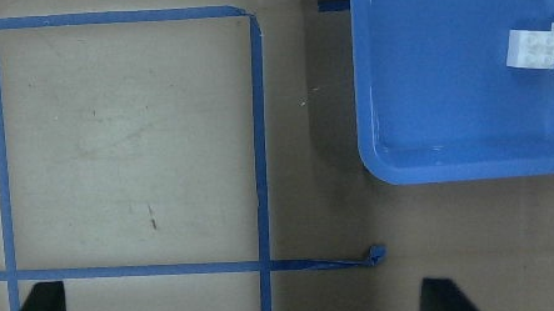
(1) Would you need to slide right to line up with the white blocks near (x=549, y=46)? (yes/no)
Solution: Yes
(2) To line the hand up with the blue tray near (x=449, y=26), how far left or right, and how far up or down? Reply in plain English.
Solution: Lining the jaws up with the blue tray near (x=449, y=26) requires a translation of 0.206 m to the right and 0.063 m up.
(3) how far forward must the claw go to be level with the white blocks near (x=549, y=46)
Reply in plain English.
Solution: Projected onto the approach axis, the distance from the fingertips to the white blocks near (x=549, y=46) comes to 0.344 m.
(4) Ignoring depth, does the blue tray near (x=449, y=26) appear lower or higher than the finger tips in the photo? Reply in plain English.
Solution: In the photo, the blue tray near (x=449, y=26) appears higher than the finger tips.
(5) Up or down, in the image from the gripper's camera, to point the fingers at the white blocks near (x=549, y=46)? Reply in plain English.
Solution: In the wrist camera frame, the gripper points at the white blocks near (x=549, y=46) by going up.
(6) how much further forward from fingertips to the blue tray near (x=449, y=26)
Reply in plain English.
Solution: To be level with the blue tray near (x=449, y=26), the gripper must still advance 0.366 m.
